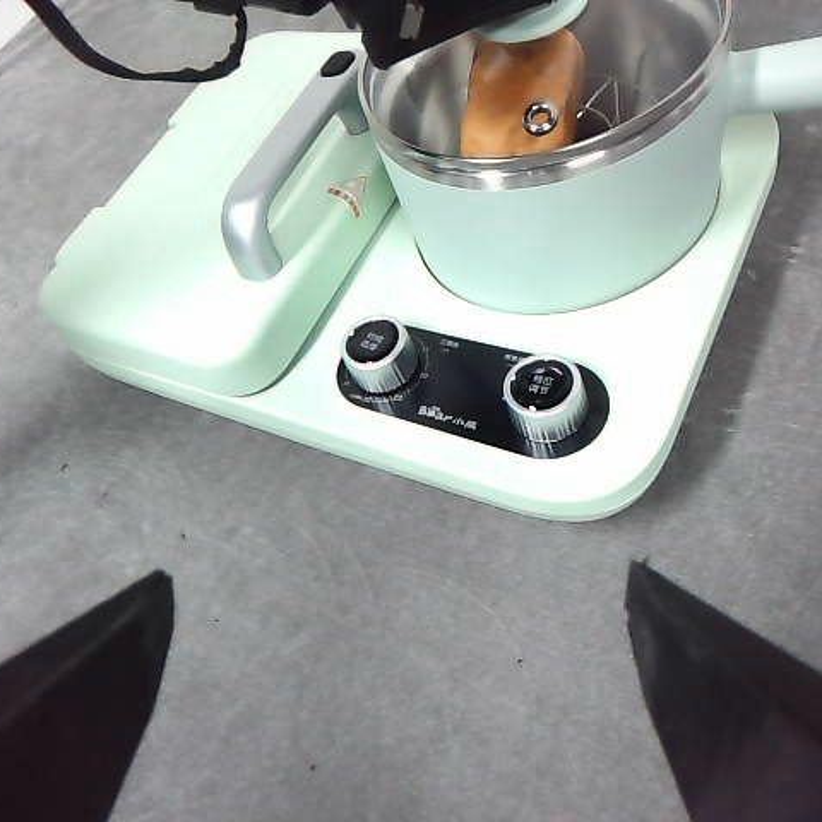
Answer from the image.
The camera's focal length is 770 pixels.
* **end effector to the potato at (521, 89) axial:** 251 millimetres
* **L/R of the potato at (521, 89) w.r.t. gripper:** Right
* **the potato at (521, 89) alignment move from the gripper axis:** 51 millimetres right, then 79 millimetres up
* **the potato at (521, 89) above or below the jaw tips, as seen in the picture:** Above
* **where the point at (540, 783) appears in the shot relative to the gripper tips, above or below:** Below
